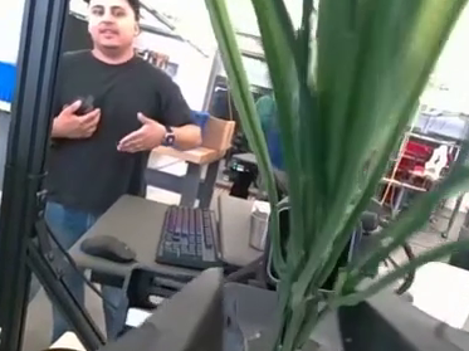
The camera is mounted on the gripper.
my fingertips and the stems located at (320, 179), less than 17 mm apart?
No.

